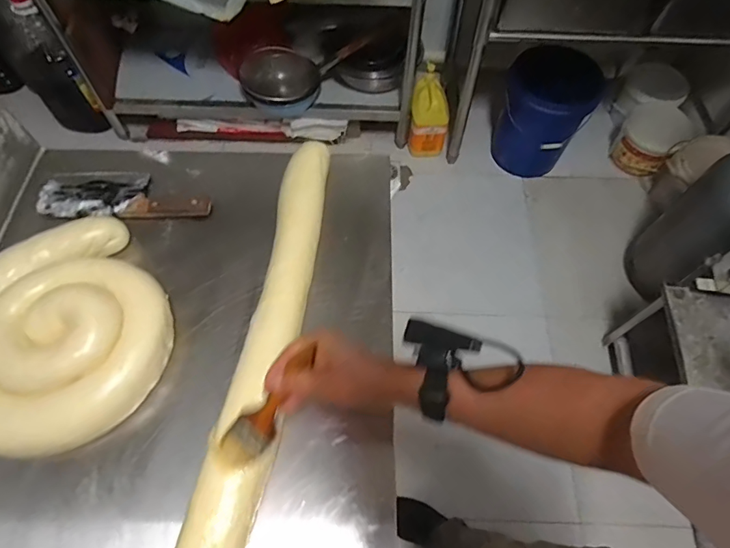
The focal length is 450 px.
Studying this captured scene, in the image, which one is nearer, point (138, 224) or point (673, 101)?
point (138, 224)

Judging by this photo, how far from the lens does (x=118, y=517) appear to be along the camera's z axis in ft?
1.71

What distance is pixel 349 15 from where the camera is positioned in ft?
5.19

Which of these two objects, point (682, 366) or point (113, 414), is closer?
point (113, 414)

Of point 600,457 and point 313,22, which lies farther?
point 313,22

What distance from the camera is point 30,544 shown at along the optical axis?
0.51 meters

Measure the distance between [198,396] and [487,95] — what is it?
4.761 feet

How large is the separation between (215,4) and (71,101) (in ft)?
2.72

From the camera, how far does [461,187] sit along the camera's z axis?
1.78 m

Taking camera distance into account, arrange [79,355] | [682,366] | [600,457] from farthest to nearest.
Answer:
1. [682,366]
2. [79,355]
3. [600,457]

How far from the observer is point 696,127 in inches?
66.66

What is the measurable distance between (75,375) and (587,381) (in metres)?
0.56

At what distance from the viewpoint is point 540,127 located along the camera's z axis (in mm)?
1654

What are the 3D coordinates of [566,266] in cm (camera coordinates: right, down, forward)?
(71.5, -2.7, 159.8)

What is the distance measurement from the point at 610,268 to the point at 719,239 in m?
0.33

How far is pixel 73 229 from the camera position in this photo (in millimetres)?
659

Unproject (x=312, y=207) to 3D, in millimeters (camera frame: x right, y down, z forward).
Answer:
(-77, -99, 666)

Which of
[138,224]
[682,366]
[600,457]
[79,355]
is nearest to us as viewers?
[600,457]

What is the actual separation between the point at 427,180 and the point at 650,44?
86.7 centimetres

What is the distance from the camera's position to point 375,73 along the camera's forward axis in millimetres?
1688

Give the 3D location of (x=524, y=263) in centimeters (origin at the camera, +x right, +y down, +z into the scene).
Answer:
(59.0, -4.0, 166.8)

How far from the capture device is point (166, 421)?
0.56 metres

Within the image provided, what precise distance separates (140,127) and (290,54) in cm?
71.7
